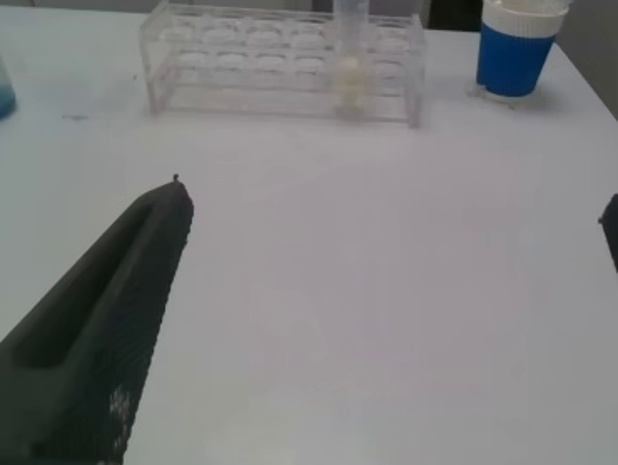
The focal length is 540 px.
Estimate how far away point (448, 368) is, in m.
0.294
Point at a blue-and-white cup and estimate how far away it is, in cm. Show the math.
Position in the image: (525, 12)
Edges: (479, 40), (551, 46)
Span in the image = √((551 − 479)² + (46 − 40)²) = 72 px
Real span ≈ 6.6 cm
Distance = focal length × real span ÷ span in the image = 540 × 6.6 ÷ 72 = 49.5 cm
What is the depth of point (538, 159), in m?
0.459
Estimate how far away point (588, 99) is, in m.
0.551
